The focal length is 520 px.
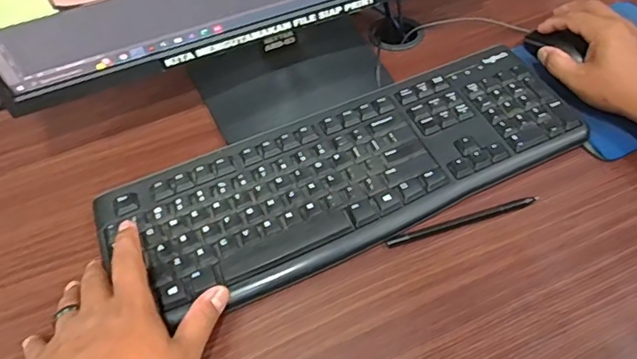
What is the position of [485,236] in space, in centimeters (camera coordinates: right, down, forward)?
(14.3, 4.8, 42.9)

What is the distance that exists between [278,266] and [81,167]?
239 mm

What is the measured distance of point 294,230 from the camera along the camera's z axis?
0.439 meters

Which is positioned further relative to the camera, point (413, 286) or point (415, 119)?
point (415, 119)

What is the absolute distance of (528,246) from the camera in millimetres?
419

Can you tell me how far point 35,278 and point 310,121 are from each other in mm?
269

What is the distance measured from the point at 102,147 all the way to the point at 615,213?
1.610 ft

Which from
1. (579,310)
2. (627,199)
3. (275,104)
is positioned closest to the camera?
(579,310)

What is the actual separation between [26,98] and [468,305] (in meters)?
0.407

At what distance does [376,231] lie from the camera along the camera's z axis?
0.434m

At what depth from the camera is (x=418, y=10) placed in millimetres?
612

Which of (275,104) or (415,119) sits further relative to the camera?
(275,104)

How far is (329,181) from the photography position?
45.9 centimetres

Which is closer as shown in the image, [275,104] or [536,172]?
[536,172]

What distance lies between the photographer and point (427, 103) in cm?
50.2

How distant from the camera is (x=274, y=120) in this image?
1.739 feet

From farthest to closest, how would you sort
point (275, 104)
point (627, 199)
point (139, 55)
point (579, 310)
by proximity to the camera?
point (275, 104) > point (139, 55) > point (627, 199) > point (579, 310)

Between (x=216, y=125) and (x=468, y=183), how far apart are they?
264 mm

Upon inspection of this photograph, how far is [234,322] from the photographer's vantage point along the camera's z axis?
0.411m

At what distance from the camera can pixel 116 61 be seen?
0.474m

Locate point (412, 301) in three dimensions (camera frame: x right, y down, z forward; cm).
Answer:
(7.5, 9.5, 40.3)

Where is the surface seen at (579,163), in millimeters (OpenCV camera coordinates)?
(245, -15, 461)
